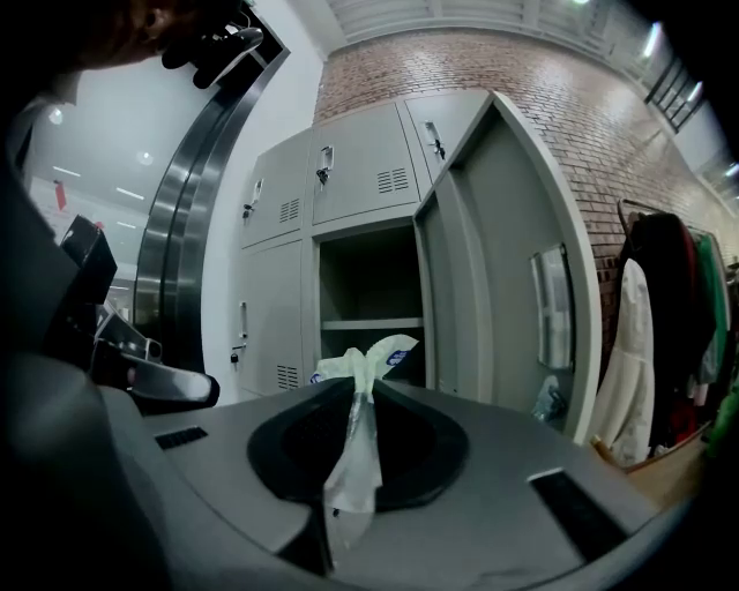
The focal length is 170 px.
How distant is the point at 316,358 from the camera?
1.261 feet

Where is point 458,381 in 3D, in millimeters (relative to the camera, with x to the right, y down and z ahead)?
(121, 117, 202)

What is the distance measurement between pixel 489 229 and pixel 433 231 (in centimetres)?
13.0

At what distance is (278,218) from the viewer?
452 mm

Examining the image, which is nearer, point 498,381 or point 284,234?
point 498,381

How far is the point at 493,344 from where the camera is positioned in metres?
0.163

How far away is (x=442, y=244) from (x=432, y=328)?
151 millimetres

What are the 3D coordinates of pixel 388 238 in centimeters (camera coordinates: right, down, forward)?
(5.1, -14.1, 42.9)

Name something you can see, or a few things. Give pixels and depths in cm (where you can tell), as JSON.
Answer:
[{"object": "brick wall", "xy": [486, 69]}, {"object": "pack", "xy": [371, 354]}, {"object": "locker", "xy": [371, 277], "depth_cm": 70.9}]

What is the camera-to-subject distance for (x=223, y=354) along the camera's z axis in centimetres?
46.1

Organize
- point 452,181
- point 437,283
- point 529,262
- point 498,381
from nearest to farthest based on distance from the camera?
point 529,262 → point 498,381 → point 452,181 → point 437,283

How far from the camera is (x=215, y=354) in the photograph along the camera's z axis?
0.434 meters

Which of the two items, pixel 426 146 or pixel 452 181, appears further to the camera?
pixel 426 146

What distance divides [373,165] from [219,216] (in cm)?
53.5

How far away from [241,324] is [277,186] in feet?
1.488

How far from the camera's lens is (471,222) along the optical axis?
0.596 ft

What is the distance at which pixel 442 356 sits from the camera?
0.918 ft

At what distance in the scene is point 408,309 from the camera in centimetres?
65.6
